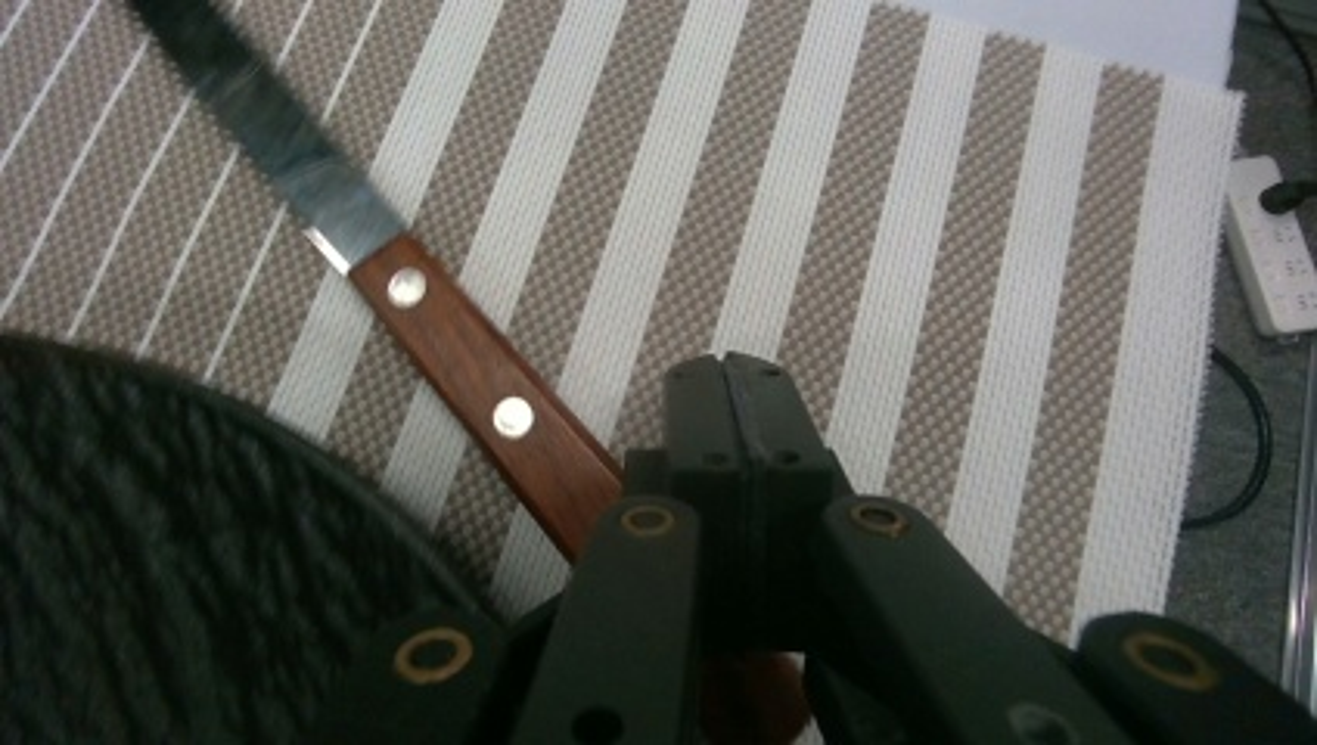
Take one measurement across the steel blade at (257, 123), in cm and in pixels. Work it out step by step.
Real size: about 1.3 cm
Endpoints: (236, 141), (291, 96)
Apparent size = sqrt((291 - 236)^2 + (141 - 96)^2) = 71 px
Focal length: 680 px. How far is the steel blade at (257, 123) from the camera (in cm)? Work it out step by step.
Depth = focal length * real size / apparent size = 680 * 1.3 / 71 = 12.5 cm
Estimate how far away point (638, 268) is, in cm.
11.7
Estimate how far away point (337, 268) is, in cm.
11.0
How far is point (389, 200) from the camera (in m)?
0.119
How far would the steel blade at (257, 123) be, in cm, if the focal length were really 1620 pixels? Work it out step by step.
Depth = focal length * real size / apparent size = 1620 * 1.3 / 71 = 29.7 cm
